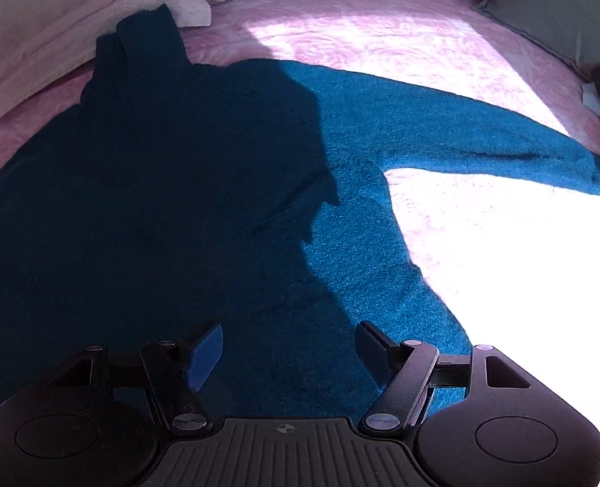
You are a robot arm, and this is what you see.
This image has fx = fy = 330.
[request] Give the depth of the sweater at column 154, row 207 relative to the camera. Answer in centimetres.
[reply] 25
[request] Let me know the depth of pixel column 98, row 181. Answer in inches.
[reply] 10
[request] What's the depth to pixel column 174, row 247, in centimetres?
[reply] 24
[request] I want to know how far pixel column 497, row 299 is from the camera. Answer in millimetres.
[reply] 236
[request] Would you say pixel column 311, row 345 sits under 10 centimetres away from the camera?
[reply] No.
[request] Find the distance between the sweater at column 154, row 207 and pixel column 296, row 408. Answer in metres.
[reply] 0.19
